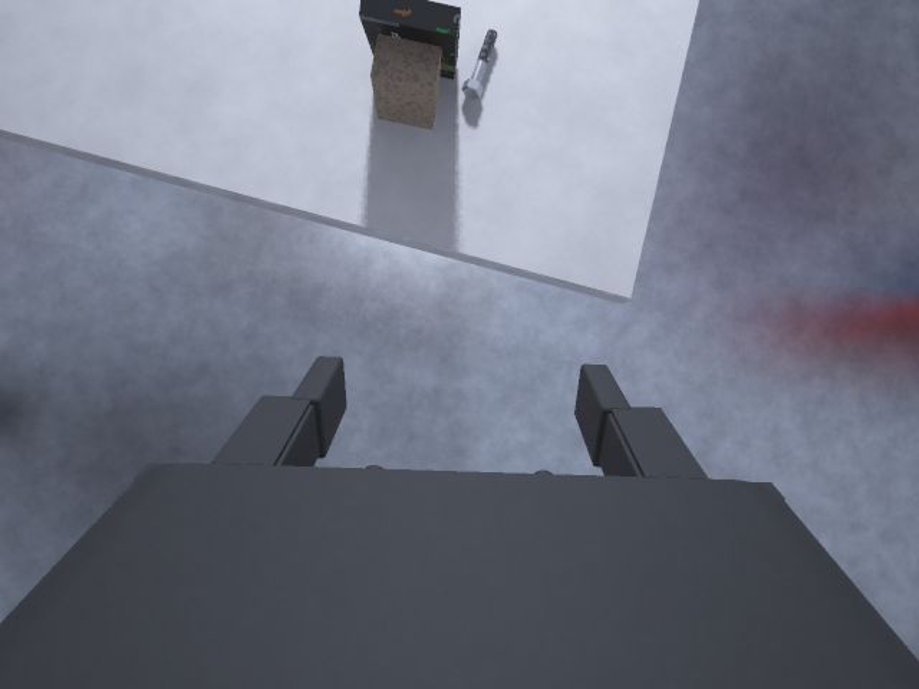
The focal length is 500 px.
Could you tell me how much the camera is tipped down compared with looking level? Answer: 85°.
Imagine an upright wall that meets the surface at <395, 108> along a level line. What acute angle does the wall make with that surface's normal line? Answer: 90°.
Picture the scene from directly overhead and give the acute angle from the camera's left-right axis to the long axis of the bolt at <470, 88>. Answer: 71°.
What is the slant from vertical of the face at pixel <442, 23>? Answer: 76°.
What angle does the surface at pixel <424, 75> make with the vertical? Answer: 90°.
